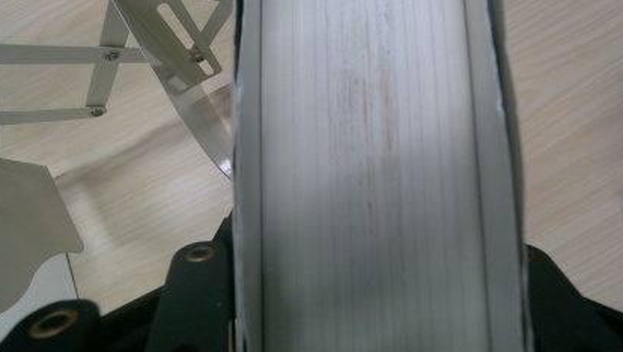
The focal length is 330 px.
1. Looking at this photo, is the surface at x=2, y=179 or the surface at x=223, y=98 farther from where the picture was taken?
The surface at x=223, y=98
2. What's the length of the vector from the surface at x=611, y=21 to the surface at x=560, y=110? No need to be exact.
10 centimeters
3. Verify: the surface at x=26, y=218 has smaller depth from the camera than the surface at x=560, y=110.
Yes
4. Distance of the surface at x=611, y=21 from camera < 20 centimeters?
No
